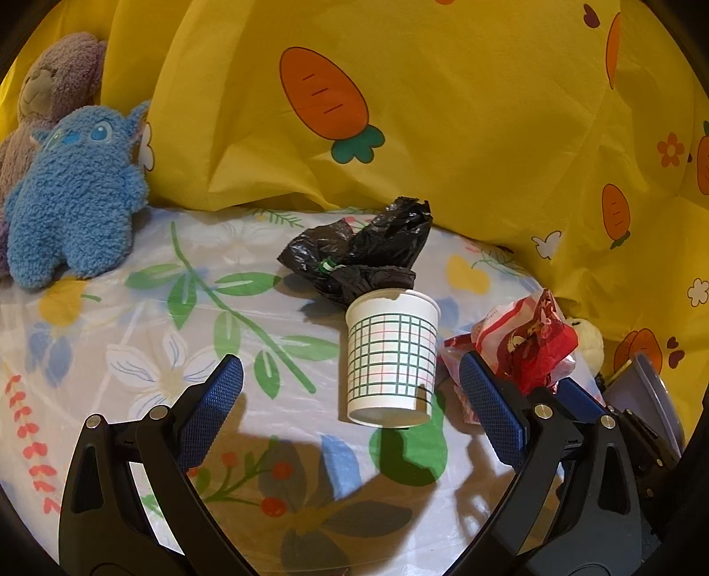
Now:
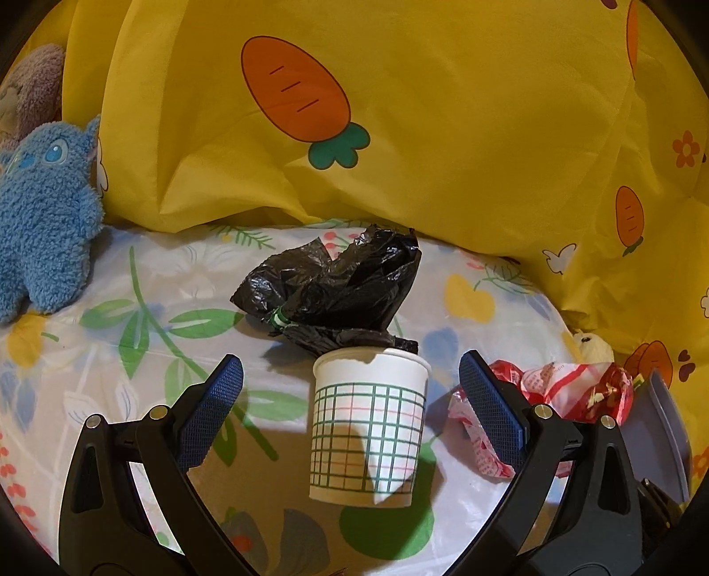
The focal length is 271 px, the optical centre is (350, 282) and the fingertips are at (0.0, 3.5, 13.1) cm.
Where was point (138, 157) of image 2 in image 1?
[191, 142]
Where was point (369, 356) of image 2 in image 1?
[394, 294]
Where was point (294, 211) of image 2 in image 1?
[317, 198]
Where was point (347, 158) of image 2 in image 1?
[365, 154]
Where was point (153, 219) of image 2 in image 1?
[197, 198]
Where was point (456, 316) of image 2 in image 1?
[457, 287]
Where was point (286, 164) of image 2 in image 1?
[311, 158]
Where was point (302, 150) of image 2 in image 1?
[326, 146]
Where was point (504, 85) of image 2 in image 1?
[499, 96]
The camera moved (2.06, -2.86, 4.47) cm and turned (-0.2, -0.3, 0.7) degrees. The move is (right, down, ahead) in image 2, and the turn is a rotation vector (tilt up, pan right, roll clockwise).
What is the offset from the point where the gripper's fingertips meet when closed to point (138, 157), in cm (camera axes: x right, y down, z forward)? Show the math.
Match in image 1: (191, 142)
Lens distortion: too large to triangulate
Estimated depth ≈ 14.1 cm
Right of the camera ≈ -16.2 cm
Down from the camera ≈ -9.5 cm
Offset = (right, down, depth) - fingertips = (-16.2, -9.5, 14.1) - (0.0, 3.5, 13.1) = (-16.2, -13.0, 1.0) cm
Would closing now pinch that exact spot? no
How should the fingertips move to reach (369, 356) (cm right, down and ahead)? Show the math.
Match in image 1: (394, 294)
Lens distortion: small
Without the rotation = (394, 294) rotated by (0.2, 0.3, -0.7) degrees = (396, 293)
Disparity in y = 293 - 356 = -63 px
Pixels from centre = 293 - 282 = 11 px
Depth = (focal length * move down - pixels from centre * move ahead) / disparity = (271 * (-2.86) - 11 * 4.47) / (-63) = (-775.06 - 49.17) / (-63) = -824.23 / (-63) = 13.1 cm
Right of the camera = (x - centre x) * depth / focal length = (369 - 350) * 13.1 / 271 = 0.9 cm
Down from the camera = (y - centre y) * depth / focal length = (356 - 282) * 13.1 / 271 = 3.6 cm
Offset = (right, down, depth) - fingertips = (0.9, 3.6, 13.1) - (0.0, 3.5, 13.1) = (0.9, 0.1, 0.0) cm
Would closing now pinch that exact spot? yes
